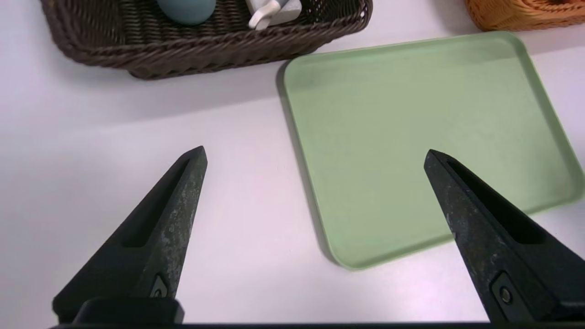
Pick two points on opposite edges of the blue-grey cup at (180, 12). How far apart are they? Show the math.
Real size ~ 5.5 cm
Edges: (163, 12), (213, 12)
Size in pixels = 213 - 163 = 50 px
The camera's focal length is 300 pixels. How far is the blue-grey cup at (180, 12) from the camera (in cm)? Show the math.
Distance = focal length * real size / size in pixels = 300 * 5.5 / 50 = 33.0 cm
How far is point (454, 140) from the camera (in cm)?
39.7
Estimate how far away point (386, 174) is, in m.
0.37
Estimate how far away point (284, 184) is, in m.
0.34
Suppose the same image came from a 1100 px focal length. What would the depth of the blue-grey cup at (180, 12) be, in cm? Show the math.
Distance = focal length * real size / size in pixels = 1100 * 5.5 / 50 = 121.0 cm
